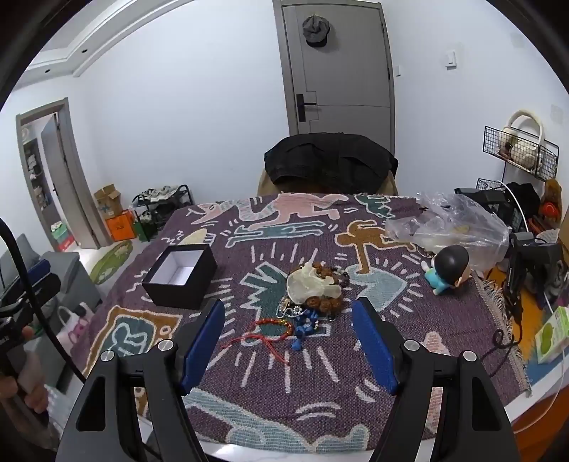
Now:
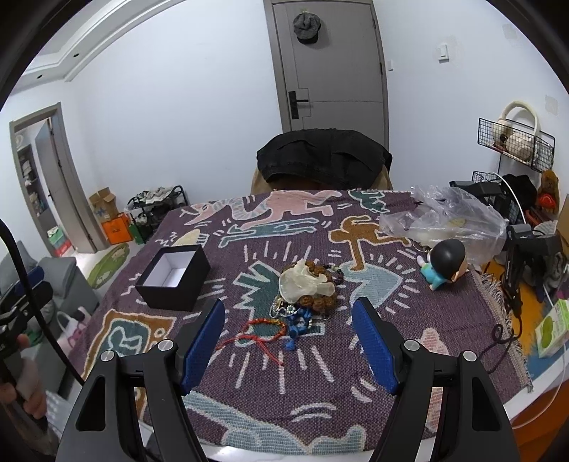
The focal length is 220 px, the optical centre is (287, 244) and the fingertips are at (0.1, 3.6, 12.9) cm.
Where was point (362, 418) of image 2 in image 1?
[366, 417]
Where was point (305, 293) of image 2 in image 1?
[313, 294]
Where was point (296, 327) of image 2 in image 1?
[302, 328]
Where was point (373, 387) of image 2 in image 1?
[377, 388]
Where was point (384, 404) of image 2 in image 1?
[387, 404]
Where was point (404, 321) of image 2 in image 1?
[408, 324]
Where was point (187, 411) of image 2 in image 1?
[190, 410]
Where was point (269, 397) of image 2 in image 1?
[275, 396]
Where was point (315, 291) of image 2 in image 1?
[322, 293]
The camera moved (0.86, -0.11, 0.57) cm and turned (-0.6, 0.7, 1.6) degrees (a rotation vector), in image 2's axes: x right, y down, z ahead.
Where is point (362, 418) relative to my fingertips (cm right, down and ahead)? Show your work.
Same point in image 1: (366, 417)
Lens distortion: too large to triangulate
Depth by eye ≈ 17.6 cm
Right of the camera ≈ 8.3 cm
Down from the camera ≈ 19.2 cm
Offset = (right, down, depth) - fingertips = (8.3, 19.2, 17.6) - (0.1, 3.6, 12.9) = (8.2, 15.6, 4.7) cm
Between the fingers? no
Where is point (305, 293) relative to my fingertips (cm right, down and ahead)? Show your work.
Same point in image 1: (313, 294)
Lens distortion: small
With the camera's turn undone = (313, 294) rotated by (0.6, -0.7, -1.6) degrees = (312, 291)
Shift in x = 312 - 305 = 7 px, too small to triangulate
Depth by eye ≈ 28.9 cm
Right of the camera = (x - centre x) × depth / focal length = (305 - 287) × 28.9 / 220 = 2.4 cm
Down from the camera = (y - centre y) × depth / focal length = (293 - 244) × 28.9 / 220 = 6.4 cm
Offset = (right, down, depth) - fingertips = (2.4, 6.4, 28.9) - (0.1, 3.6, 12.9) = (2.3, 2.8, 16.0) cm
Between the fingers? no
